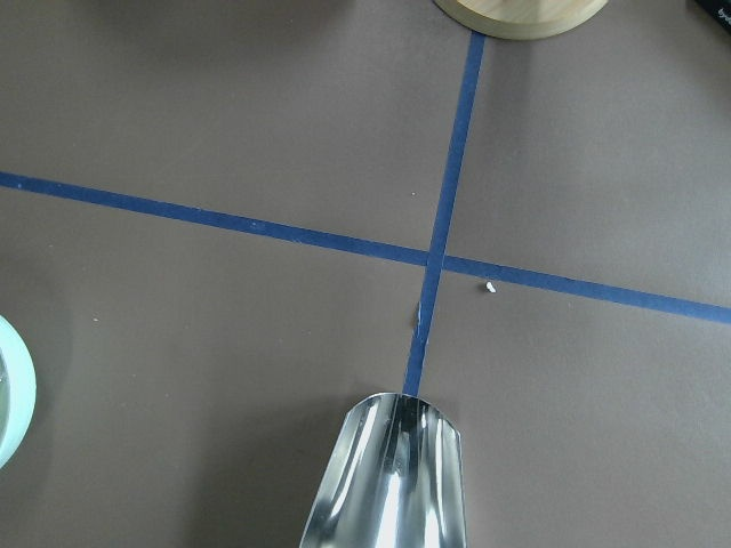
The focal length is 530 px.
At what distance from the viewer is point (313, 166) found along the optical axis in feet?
1.166

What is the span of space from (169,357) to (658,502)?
32.7cm

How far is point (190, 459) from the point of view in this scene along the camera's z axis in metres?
0.343

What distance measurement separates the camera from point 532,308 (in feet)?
1.129

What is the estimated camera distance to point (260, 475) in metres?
0.341

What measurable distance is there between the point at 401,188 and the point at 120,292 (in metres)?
0.200

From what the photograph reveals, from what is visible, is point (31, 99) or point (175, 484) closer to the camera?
point (175, 484)

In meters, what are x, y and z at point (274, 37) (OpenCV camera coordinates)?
(-0.063, -0.162, 0.363)

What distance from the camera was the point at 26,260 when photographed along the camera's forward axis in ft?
1.169

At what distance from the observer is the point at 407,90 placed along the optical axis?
35.8 centimetres

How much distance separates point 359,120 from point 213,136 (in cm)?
10.0

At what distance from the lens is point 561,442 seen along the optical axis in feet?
1.106

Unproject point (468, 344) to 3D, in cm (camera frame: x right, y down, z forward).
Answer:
(6.6, 4.7, 34.4)

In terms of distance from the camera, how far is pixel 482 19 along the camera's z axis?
0.351 m

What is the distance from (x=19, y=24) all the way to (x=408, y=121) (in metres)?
0.282

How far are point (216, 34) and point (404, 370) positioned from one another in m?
0.263

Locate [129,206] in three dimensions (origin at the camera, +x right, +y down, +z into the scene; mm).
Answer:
(-160, -45, 357)

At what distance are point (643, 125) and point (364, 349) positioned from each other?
23.8 centimetres

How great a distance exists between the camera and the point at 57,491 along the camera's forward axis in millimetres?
344

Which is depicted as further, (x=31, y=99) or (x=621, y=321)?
(x=31, y=99)
